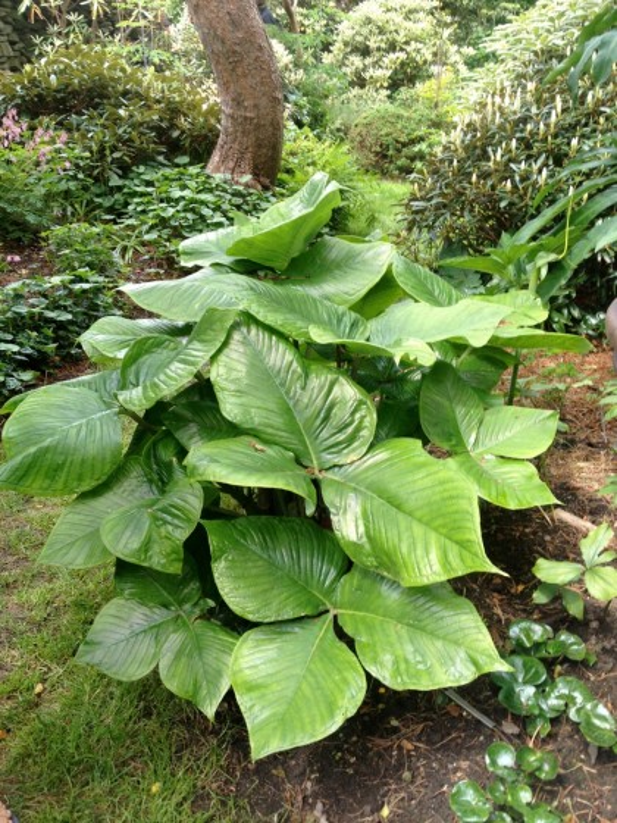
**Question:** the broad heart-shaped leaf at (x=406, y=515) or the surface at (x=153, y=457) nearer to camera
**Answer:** The broad heart-shaped leaf at (x=406, y=515)

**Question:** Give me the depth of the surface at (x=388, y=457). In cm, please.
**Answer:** 153.0 cm

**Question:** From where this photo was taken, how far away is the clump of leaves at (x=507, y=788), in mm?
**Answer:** 1430 mm

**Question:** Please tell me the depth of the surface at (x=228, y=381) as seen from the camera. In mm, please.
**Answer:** 1576 mm

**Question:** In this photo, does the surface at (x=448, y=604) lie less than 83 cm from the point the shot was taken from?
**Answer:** No

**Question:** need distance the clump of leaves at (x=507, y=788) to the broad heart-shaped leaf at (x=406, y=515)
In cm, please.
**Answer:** 45.5 cm

